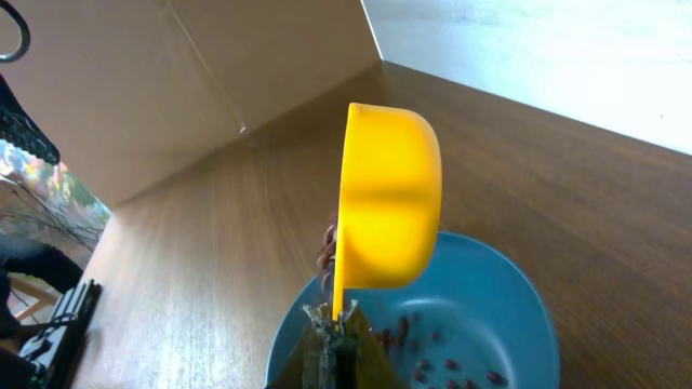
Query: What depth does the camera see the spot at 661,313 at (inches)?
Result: 9.9in
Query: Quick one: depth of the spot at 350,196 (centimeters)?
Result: 9.6cm
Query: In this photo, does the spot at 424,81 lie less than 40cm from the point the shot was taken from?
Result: no
